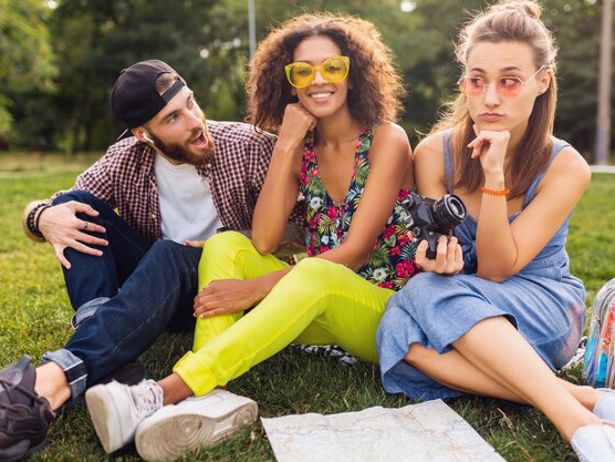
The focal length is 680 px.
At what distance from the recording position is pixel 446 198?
92.4 inches

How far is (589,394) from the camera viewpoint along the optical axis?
2225mm

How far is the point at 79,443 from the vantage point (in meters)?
2.21

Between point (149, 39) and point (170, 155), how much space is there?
81.1 feet

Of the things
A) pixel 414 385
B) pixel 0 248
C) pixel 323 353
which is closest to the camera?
pixel 414 385

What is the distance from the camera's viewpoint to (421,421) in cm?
231

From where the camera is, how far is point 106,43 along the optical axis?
88.5ft

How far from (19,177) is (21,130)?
1689 cm

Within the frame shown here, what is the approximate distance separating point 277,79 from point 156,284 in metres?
1.15

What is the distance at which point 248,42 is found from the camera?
27616 millimetres

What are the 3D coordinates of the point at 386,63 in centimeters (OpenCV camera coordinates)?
(36, -77, 314)

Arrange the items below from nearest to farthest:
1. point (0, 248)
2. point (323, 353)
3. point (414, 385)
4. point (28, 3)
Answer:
point (414, 385) → point (323, 353) → point (0, 248) → point (28, 3)

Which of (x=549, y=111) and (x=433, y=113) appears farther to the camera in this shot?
(x=433, y=113)

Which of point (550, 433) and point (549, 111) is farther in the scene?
point (549, 111)

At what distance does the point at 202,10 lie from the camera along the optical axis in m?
28.1

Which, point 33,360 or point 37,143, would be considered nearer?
point 33,360

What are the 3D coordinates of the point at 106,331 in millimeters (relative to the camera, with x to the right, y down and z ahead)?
(-683, 343, 2331)

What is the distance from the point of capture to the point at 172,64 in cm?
2595

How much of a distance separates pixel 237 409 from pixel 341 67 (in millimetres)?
1488

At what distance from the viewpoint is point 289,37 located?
9.94 feet

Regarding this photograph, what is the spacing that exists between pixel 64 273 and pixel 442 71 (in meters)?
28.0

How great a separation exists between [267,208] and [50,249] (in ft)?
11.4

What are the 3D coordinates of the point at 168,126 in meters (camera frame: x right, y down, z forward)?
(-0.61, -0.46, 3.02)
